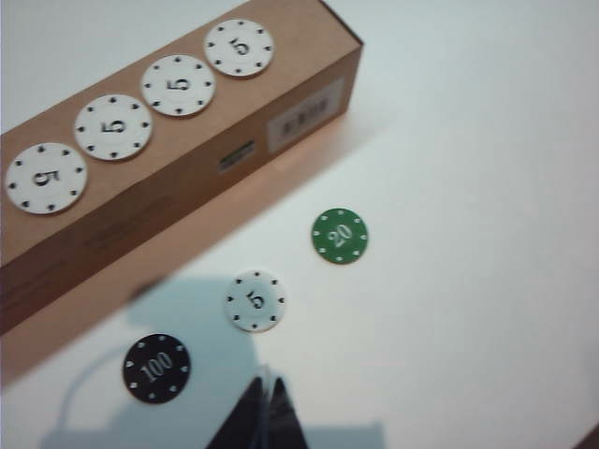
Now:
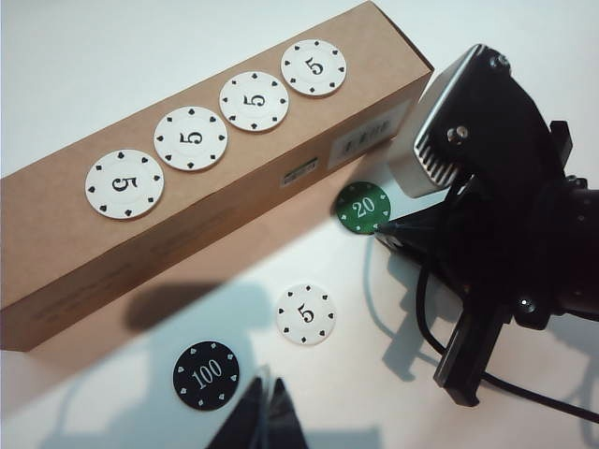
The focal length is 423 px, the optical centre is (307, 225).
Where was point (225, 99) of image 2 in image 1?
[147, 85]
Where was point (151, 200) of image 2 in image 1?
[74, 193]
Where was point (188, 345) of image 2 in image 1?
[136, 339]
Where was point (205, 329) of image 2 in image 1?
[152, 322]
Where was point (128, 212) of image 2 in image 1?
[51, 207]
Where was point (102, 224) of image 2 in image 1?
[25, 221]
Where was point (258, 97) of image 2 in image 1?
[182, 81]
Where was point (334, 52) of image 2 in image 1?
[259, 31]
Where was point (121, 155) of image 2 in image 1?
[41, 149]
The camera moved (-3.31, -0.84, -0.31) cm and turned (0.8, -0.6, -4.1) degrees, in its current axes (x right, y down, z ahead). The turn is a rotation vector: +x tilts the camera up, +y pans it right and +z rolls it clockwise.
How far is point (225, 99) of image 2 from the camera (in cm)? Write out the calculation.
In image 1: (147, 85)
Lens distortion: small
Without the rotation = (147, 85) rotated by (-0.8, 0.6, 4.1) degrees = (163, 81)
Disparity in x = 163 - 225 = -62 px
Pixels from centre = 163 - 307 = -144 px
Depth = (focal length * move right - pixels from centre * move ahead) / disparity = (423 * (-3.31) - (-144) * (-0.31)) / (-62) = (-1400.13 - 44.64) / (-62) = -1444.77 / (-62) = 23.3 cm
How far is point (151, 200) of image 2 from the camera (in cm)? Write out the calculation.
In image 1: (74, 193)
Lens distortion: small
Without the rotation = (74, 193) rotated by (-0.8, 0.6, 4.1) degrees = (83, 183)
Disparity in x = 83 - 151 = -68 px
Pixels from centre = 83 - 307 = -224 px
Depth = (focal length * move right - pixels from centre * move ahead) / disparity = (423 * (-3.31) - (-224) * (-0.31)) / (-68) = (-1400.13 - 69.44) / (-68) = -1469.57 / (-68) = 21.6 cm
